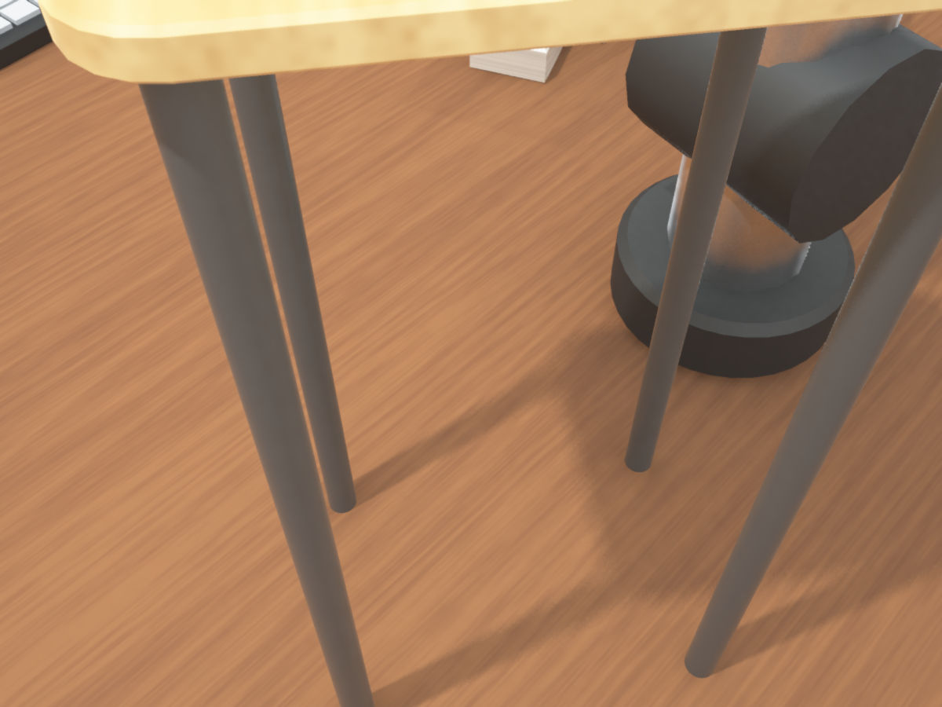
Given point (x=144, y=645) and point (x=675, y=155), return the one closer to the camera. Return JSON.
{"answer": "point (x=144, y=645)"}
Could you tell me how far apart point (x=854, y=228) and point (x=754, y=253) really are? Measure in millimetres. No need to be exact. Return JSON.
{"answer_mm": 118}
am i right that point (x=754, y=253) is further from camera than point (x=255, y=198)
Return JSON.
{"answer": false}
